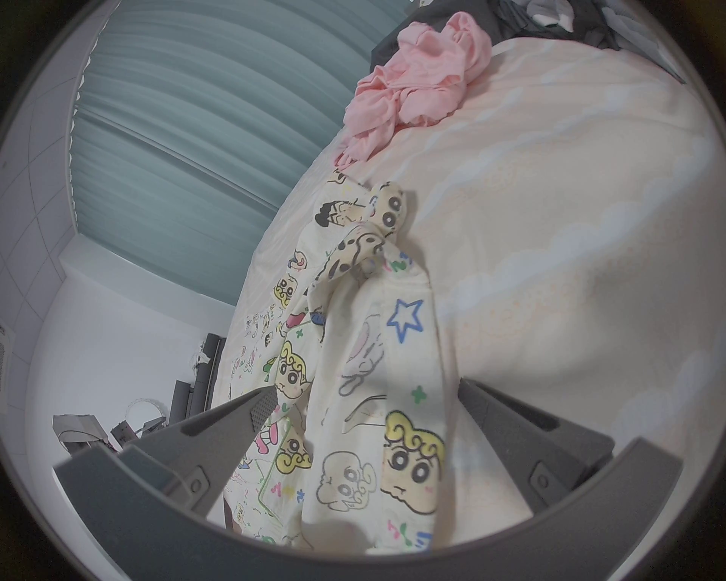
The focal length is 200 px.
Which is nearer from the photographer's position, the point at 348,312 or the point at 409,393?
the point at 409,393

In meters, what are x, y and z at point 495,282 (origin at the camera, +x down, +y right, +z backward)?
(-0.004, 0.061, -0.078)

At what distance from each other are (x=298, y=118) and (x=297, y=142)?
0.510 feet

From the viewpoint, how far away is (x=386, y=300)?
0.12 meters

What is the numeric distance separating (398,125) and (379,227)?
7.98 inches

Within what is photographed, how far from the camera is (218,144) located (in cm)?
92.9

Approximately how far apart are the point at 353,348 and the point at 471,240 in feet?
0.32

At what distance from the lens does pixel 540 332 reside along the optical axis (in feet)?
0.19

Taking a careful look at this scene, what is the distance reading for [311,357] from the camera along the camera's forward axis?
0.508 feet

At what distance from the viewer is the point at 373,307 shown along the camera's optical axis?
0.425 ft

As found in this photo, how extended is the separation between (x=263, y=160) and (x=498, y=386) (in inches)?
61.74

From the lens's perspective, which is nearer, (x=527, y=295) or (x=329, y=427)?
(x=527, y=295)

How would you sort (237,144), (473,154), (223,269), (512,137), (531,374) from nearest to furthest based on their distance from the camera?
1. (531,374)
2. (512,137)
3. (473,154)
4. (237,144)
5. (223,269)

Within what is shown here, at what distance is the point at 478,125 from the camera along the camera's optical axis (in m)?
0.11

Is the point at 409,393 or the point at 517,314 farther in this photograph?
the point at 409,393

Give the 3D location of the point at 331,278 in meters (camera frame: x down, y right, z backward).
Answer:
(-0.007, -0.019, -0.118)

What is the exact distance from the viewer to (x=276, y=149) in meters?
1.06

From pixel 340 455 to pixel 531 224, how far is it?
16.4 cm

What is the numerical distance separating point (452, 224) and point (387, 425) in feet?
0.39

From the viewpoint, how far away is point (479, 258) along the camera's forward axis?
0.290 feet

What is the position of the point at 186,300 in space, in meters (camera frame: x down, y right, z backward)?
(0.129, -2.188, -1.933)

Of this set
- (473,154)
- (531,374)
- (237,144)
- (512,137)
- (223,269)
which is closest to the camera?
(531,374)

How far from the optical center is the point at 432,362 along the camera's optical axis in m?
0.09
